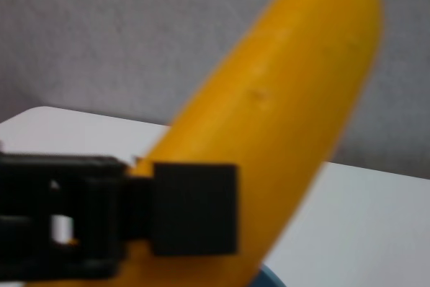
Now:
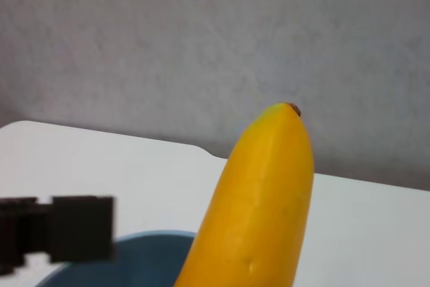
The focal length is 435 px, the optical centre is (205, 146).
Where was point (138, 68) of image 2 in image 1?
[157, 52]
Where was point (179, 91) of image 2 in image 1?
[198, 76]
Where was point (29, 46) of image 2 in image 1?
[48, 30]
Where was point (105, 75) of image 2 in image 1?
[123, 60]
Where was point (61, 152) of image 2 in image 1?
[79, 137]
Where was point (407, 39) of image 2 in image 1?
out of view
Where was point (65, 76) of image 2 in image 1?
[83, 61]
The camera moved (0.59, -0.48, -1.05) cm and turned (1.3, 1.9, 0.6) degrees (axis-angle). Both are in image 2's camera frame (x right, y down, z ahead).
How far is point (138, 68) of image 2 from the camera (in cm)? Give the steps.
In image 1: (157, 52)
Lens distortion: small
Corrected for the turn = (157, 52) rotated by (-1.3, -1.9, -0.6) degrees = (142, 62)
Shift in y = 62 - 68 = -6 px, too small to triangulate
Depth ≈ 65.6 cm
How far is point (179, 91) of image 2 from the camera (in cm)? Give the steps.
In image 1: (198, 76)
Lens distortion: small
Corrected for the turn = (198, 76) rotated by (-1.3, -1.9, -0.6) degrees = (183, 86)
Shift in y = 86 - 91 = -5 px, too small to triangulate
Depth ≈ 64.3 cm
